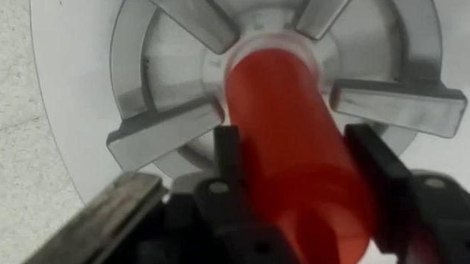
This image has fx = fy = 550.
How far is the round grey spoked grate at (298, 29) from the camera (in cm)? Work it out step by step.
Physical size: about 12.6 cm
Endpoints: (111, 50), (436, 14)
Size in the image = sqrt((436 - 111)^2 + (50 - 14)^2) = 327 px
Distance from the camera = focal length * physical size / size in the image = 550 * 12.6 / 327 = 21.2 cm
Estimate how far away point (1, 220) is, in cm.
86.1
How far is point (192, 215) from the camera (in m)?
0.12
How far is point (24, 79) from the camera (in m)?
0.76
